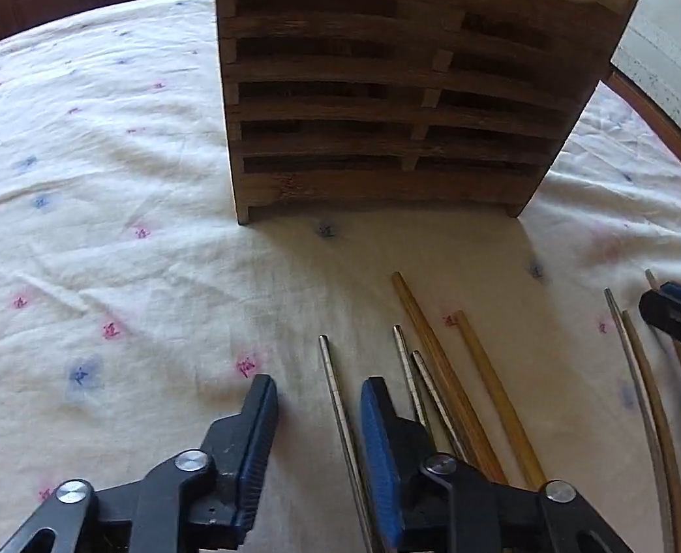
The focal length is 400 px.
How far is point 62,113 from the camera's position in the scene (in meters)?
0.195

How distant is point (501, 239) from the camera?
0.590ft

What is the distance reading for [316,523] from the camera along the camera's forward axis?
10.3 centimetres

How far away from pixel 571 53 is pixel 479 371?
12.5cm

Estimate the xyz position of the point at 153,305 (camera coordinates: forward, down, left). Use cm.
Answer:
(13.5, 1.0, 6.7)

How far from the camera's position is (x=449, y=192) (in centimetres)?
17.2

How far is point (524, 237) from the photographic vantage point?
184 millimetres

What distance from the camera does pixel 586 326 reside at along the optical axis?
16.0 cm

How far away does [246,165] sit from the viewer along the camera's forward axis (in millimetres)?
141

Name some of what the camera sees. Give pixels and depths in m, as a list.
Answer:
- metal chopstick (348, 437): 0.119 m
- slatted wooden holder (387, 73): 0.118 m

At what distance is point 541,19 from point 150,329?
0.173 metres

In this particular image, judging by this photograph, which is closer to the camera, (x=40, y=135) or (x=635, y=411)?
(x=635, y=411)

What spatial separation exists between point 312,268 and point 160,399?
0.242ft

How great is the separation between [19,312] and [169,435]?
0.272ft

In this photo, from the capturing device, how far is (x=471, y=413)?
0.417 ft

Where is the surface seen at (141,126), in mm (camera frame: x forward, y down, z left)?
(192, -84, 109)

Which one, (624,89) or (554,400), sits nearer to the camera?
(554,400)

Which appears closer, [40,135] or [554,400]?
[554,400]
